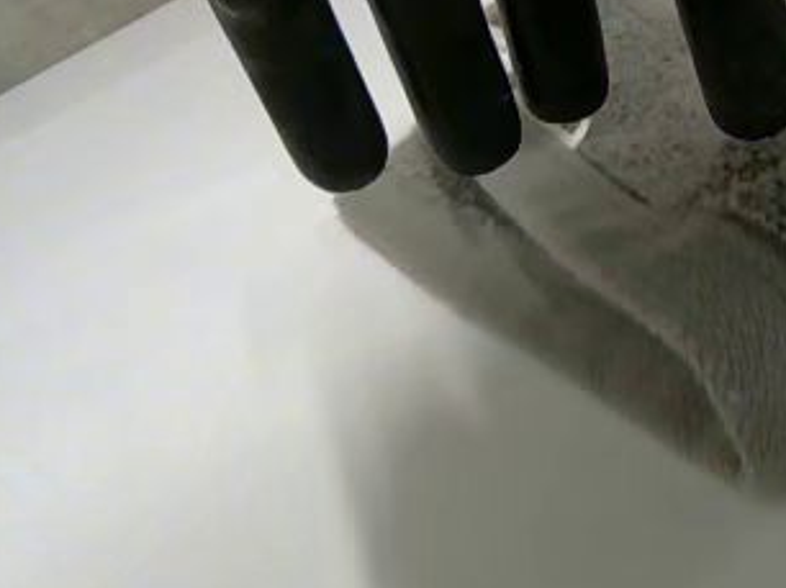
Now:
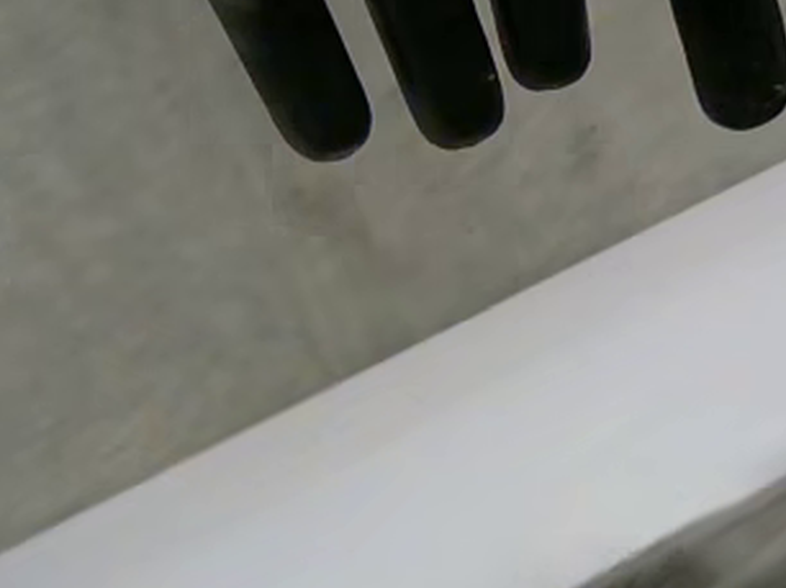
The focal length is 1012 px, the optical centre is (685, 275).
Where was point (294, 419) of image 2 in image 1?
out of view
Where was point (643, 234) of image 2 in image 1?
out of view
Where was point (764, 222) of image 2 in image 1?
out of view
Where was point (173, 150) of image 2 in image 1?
out of view
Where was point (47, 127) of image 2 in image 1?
out of view
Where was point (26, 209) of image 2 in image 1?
out of view
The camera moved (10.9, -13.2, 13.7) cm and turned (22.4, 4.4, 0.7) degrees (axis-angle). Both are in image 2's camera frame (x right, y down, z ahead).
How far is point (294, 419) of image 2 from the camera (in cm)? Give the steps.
Same point in image 1: out of view, so can't triangulate
Estimated depth ~ 59.9 cm
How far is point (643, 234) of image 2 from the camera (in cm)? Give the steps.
Same point in image 1: out of view, so can't triangulate
Estimated depth ~ 72.1 cm
